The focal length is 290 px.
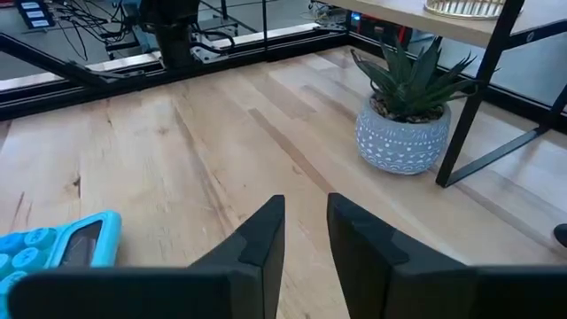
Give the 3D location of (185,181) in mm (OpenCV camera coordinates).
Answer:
(-105, 22, 309)

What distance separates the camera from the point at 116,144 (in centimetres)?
36.5

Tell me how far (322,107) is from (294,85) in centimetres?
8.6

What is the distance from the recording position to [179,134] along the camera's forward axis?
379 millimetres

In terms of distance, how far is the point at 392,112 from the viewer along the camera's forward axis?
0.278 meters

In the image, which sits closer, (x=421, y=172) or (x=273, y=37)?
(x=421, y=172)

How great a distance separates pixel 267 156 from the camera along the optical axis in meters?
0.338

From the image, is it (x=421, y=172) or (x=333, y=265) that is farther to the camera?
(x=421, y=172)

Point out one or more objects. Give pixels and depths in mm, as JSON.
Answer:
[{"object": "dotted grey pot", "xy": [403, 133], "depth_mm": 265}]

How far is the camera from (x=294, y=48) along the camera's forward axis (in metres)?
0.589

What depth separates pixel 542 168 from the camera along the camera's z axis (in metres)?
0.309

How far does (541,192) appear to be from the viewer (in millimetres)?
283

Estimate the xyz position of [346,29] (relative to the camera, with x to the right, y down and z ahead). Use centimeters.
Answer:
(14.3, -29.2, 63.7)

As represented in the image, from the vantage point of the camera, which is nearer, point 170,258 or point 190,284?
point 190,284

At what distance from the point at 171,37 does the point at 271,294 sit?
1.648ft

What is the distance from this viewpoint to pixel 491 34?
8.18 inches

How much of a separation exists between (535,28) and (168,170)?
357 mm

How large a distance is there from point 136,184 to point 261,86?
0.858 ft
